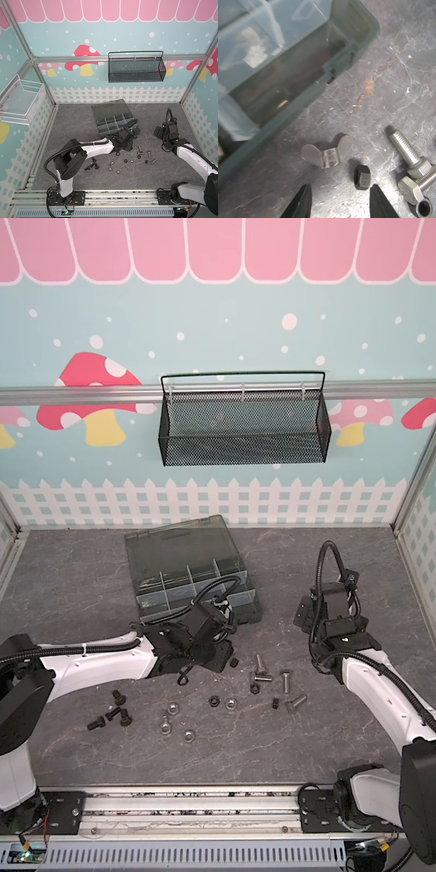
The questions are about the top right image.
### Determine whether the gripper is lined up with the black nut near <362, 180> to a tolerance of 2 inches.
yep

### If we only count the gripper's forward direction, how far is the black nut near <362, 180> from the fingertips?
around 3.0 centimeters

